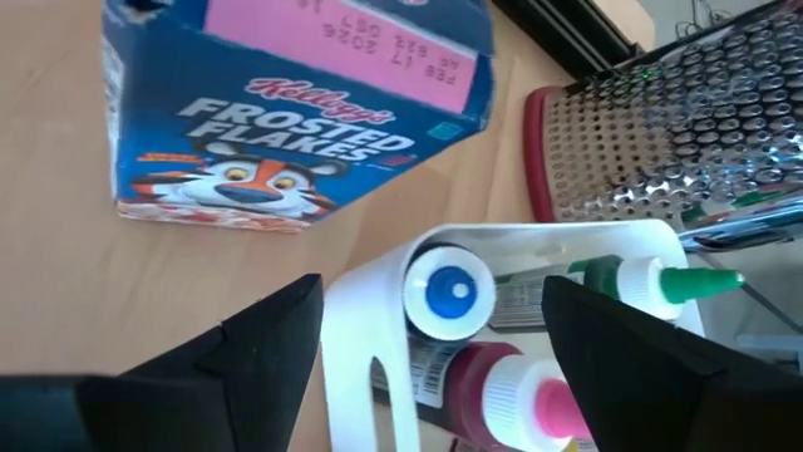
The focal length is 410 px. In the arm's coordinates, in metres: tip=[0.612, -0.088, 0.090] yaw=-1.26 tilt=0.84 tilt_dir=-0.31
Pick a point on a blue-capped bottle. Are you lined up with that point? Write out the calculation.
Blue-capped bottle: pixel (453, 291)
Where the gripper would land if lowered vertically: (391, 301)
Offset right in the image ≈ 0.018 m
Offset up in the image ≈ 0.003 m
Image right, in the arm's axes = (cos(yaw), sin(yaw)) = (cos(-1.26), sin(-1.26)) = (0.306, -0.952)
Image up, in the arm's axes = (-sin(yaw), cos(yaw)) = (0.952, 0.306)
Move = offset right × image right + offset up × image up = 0.018 × (0.306, -0.952) + 0.003 × (0.952, 0.306) = (0.008, -0.016) m
Target = tip + move = (0.612, -0.088) + (0.008, -0.016) = (0.620, -0.104) m
Distance to move = √(0.008² + (-0.016)²) = 0.018 m
Lined up (within 0.02 m)? 0.018 < 0.02, so yes
